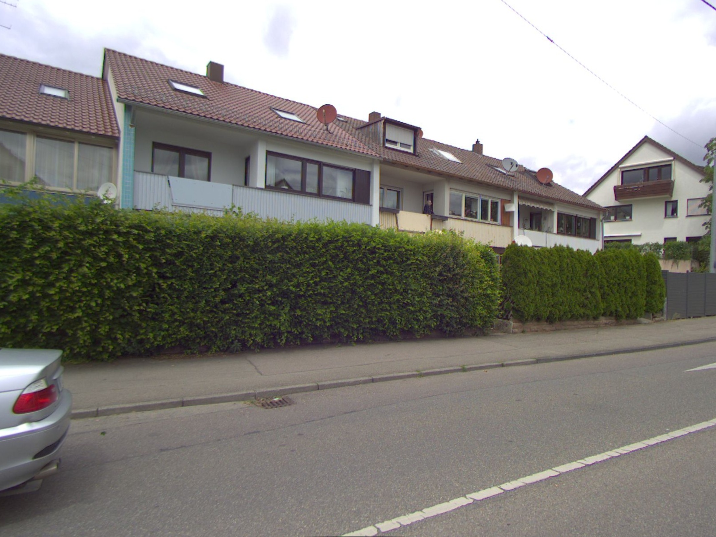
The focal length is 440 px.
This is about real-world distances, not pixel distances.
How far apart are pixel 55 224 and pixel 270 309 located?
4060 mm

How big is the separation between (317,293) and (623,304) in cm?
1191

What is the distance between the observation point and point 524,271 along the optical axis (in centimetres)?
1295

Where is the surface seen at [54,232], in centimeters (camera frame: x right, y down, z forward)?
(-513, -58, 746)

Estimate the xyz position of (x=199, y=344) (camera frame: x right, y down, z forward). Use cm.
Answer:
(-327, 151, 911)

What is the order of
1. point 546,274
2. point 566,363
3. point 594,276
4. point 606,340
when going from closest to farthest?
point 566,363
point 606,340
point 546,274
point 594,276

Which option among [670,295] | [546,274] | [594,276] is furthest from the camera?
[670,295]

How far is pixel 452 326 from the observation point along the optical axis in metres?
11.8

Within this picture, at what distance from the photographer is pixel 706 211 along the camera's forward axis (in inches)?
1261

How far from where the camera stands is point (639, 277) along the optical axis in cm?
1605

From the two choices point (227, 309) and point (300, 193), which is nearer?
point (227, 309)

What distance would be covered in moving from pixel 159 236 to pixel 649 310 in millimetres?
17177

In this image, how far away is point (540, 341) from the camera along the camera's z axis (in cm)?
1058

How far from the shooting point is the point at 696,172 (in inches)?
1280

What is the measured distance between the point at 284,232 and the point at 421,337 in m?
4.10

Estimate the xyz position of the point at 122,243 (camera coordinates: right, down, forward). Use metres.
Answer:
(-4.17, -0.43, 7.83)

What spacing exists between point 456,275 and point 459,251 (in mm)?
661

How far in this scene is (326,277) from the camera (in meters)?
9.81

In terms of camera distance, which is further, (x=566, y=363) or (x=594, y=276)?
(x=594, y=276)

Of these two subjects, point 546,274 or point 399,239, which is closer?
point 399,239

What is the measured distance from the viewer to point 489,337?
36.0ft

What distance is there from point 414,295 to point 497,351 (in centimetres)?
256

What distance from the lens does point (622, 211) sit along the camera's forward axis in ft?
132
